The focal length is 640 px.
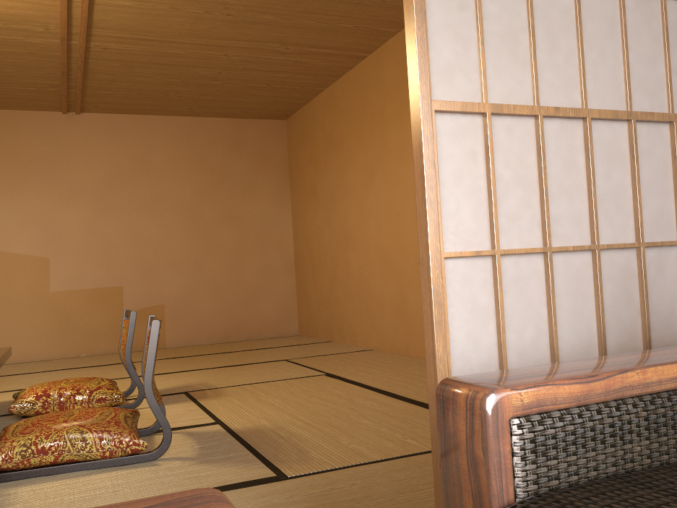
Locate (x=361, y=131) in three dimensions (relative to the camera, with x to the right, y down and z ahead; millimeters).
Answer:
(201, -1068, 5623)

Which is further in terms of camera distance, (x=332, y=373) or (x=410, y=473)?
(x=332, y=373)

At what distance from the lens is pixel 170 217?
6877 millimetres

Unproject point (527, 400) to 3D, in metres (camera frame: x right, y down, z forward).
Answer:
(0.23, 0.18, 0.80)

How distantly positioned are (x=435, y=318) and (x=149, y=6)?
147 inches

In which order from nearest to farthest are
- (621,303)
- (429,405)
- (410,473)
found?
(429,405)
(410,473)
(621,303)

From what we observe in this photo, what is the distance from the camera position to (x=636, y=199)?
1.47m

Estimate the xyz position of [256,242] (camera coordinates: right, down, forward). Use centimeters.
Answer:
(-93, -13, 724)

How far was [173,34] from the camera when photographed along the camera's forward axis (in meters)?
4.69

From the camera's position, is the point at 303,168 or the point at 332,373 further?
the point at 303,168

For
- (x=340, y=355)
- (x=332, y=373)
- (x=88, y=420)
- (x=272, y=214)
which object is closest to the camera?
(x=88, y=420)

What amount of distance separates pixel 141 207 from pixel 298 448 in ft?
15.8

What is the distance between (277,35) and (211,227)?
2.76 m

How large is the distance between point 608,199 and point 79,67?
4.15 meters

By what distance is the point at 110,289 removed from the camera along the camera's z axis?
21.6 ft

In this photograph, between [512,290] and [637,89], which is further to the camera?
[637,89]

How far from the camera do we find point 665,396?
2.95 ft

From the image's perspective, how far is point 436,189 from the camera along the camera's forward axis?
1250 mm

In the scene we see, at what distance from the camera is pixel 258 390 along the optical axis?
3.89 m

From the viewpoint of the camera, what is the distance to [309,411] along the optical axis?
10.5ft

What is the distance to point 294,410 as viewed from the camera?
3.27m

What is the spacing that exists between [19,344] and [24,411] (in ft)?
11.0

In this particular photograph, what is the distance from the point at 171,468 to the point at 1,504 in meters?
0.56
